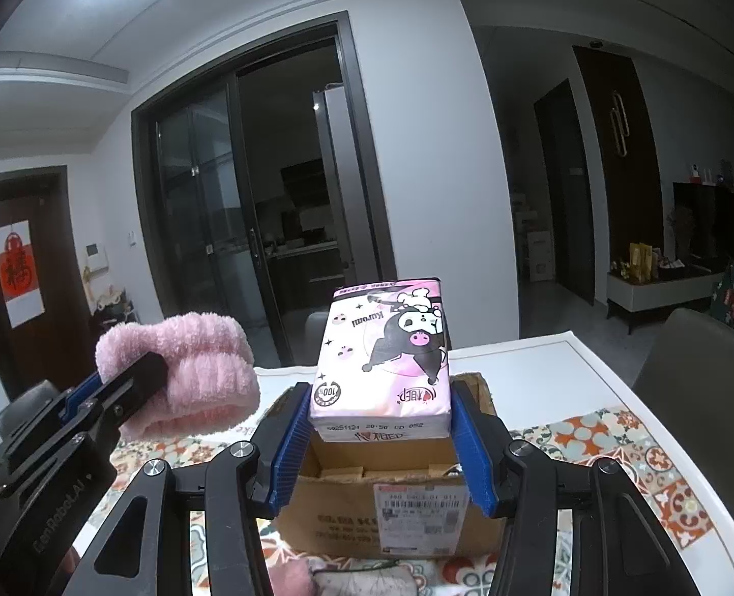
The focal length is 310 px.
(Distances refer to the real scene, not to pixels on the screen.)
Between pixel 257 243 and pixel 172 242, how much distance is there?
701 millimetres

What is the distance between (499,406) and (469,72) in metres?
1.452

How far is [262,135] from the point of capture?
125.49 inches

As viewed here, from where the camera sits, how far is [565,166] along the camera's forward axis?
8.050 ft

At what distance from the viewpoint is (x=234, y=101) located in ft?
4.748

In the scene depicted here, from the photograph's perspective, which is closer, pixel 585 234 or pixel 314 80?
pixel 314 80

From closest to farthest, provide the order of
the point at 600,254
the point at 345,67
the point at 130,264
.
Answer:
the point at 345,67 < the point at 130,264 < the point at 600,254

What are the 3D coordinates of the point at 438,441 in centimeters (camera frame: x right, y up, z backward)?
(8.7, -17.6, -34.9)

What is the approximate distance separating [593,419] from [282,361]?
1769 mm

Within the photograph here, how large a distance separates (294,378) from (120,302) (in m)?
1.883

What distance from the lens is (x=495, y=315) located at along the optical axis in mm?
1475

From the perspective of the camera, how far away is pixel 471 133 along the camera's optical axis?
4.092 feet

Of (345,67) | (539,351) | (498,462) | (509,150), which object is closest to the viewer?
(498,462)

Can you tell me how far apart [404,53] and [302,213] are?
277.2 cm

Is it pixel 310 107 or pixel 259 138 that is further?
pixel 259 138

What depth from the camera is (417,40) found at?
3.721ft

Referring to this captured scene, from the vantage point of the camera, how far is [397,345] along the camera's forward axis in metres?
0.119

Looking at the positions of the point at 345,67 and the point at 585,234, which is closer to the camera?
the point at 345,67

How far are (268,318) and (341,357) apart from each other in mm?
1771

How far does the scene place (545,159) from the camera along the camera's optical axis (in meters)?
2.852

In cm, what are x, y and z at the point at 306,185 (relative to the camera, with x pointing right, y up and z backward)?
(-72.2, 134.3, -353.5)

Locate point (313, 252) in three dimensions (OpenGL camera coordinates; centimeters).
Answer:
(-61.5, 51.8, -355.7)

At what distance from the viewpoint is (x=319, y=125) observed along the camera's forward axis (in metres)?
1.597
